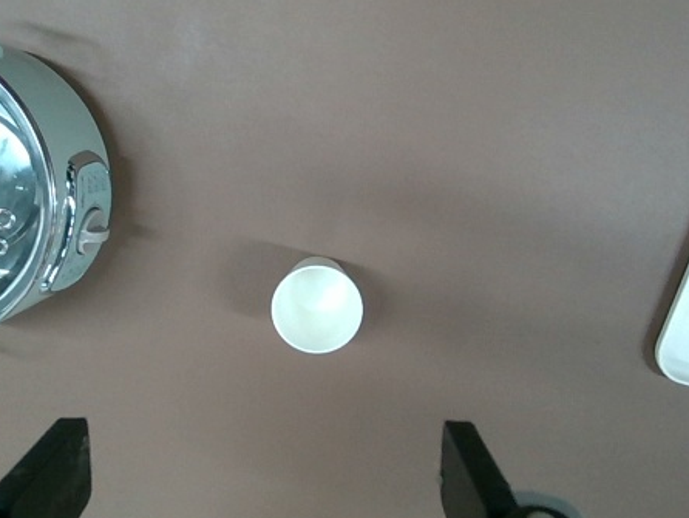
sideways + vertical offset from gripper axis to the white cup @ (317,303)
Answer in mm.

22 mm right, 34 mm down

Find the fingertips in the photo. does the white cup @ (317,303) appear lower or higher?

higher

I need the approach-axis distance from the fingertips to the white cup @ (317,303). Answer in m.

0.346 m

